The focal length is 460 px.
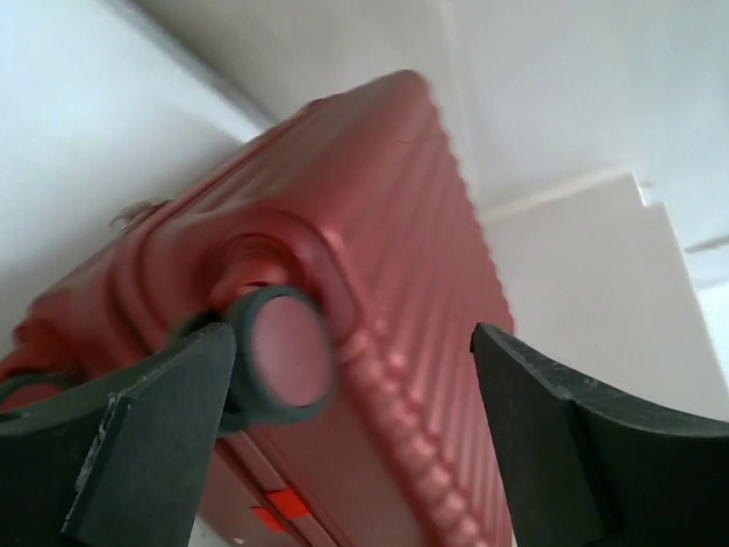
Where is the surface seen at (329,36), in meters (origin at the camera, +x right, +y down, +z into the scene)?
(-0.044, -0.299, 0.579)

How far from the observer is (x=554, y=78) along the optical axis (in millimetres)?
692

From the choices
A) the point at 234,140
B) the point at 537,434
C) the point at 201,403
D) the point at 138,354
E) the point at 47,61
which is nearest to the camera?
the point at 537,434

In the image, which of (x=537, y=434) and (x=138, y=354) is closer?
(x=537, y=434)

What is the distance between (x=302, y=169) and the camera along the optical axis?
265 millimetres

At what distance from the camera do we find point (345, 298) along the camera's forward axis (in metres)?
0.230

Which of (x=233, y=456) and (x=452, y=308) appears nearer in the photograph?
(x=233, y=456)

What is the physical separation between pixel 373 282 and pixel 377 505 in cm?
15.8

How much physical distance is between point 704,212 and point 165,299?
54.10 inches

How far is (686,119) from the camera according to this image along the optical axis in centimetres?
80.6

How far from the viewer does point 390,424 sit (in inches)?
10.20

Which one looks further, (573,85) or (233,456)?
(573,85)

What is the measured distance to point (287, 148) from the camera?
0.331 meters

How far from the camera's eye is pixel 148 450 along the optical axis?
3.68 inches

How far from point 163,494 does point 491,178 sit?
3.024 feet

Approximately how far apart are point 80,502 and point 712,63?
36.28 inches

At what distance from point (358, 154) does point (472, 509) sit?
0.843ft

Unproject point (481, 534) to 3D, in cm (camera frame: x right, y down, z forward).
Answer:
(8.5, 19.0, 32.3)

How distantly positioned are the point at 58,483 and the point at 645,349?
3.202ft

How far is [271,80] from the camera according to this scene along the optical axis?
631 mm

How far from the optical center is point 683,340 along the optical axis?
0.813 metres

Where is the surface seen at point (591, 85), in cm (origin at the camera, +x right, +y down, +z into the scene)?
(35.7, -29.6, 71.2)

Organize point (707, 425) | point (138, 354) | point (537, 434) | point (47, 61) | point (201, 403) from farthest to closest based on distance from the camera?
point (47, 61), point (138, 354), point (201, 403), point (537, 434), point (707, 425)
